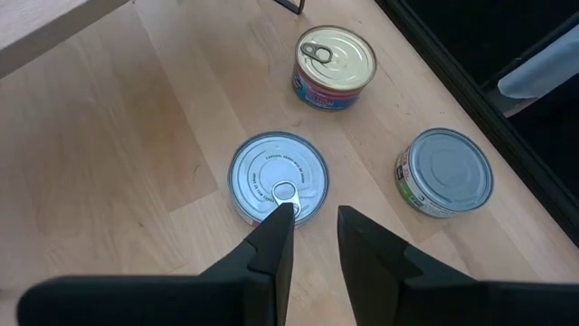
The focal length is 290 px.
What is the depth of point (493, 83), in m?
1.145
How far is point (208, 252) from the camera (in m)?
0.240
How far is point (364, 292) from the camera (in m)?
0.078
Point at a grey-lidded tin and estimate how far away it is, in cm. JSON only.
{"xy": [278, 168], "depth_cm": 24.7}
